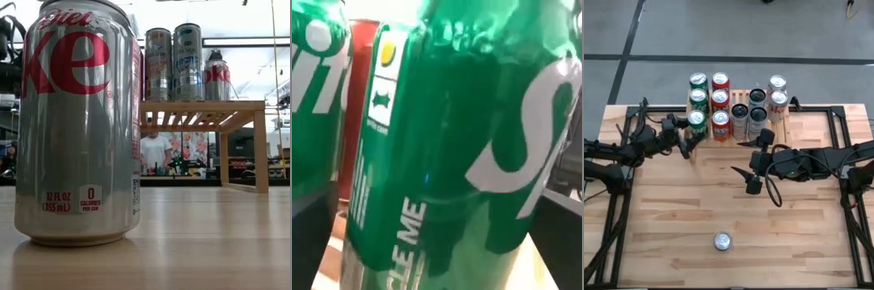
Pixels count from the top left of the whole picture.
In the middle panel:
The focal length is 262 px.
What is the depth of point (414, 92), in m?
0.065
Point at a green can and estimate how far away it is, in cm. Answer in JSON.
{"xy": [459, 138], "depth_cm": 6.5}
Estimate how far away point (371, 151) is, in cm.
7.7
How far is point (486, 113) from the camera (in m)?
0.062
